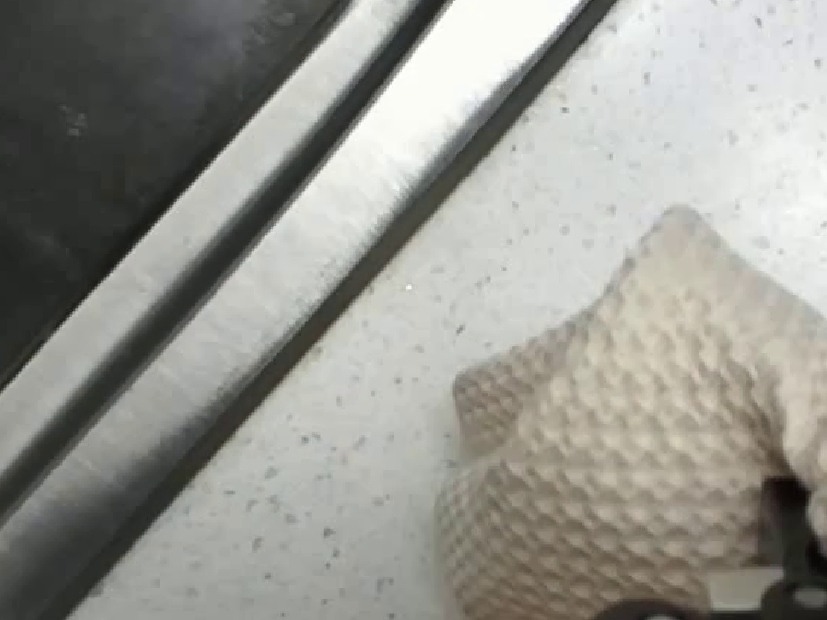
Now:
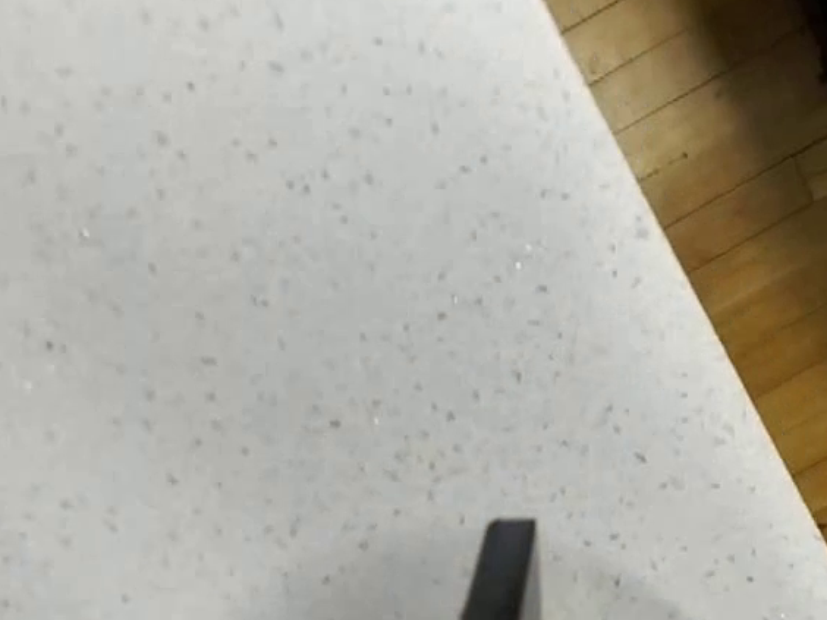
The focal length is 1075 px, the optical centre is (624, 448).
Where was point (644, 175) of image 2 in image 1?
hidden
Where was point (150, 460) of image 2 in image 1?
hidden
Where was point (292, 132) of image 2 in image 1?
out of view
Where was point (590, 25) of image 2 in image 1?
hidden
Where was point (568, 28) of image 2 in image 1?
hidden
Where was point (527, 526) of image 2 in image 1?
on the gripper
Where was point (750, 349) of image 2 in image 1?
out of view
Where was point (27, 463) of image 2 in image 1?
out of view
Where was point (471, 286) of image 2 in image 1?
out of view
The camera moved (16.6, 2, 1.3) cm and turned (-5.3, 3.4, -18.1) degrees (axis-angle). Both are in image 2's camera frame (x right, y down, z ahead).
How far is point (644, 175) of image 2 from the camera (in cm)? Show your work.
In image 1: hidden, so can't triangulate
Depth by eye ≈ 113.3 cm
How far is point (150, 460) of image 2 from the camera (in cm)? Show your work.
In image 1: hidden, so can't triangulate
Depth by eye ≈ 31.9 cm
